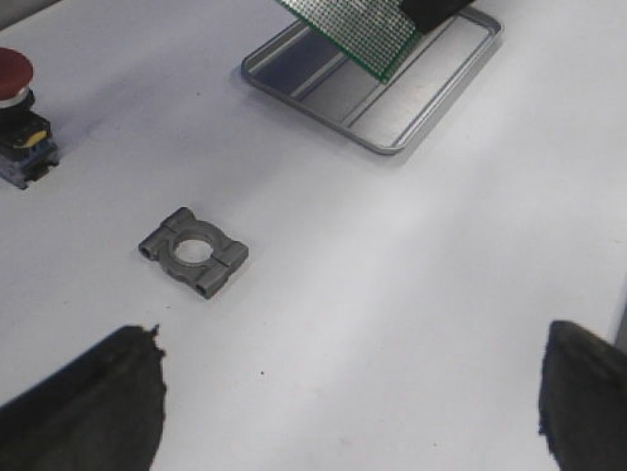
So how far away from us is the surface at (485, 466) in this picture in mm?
327mm

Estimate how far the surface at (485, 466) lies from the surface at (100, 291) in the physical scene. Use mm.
227mm

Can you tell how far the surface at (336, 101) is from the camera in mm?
485mm

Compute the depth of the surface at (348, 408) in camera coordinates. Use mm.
334mm

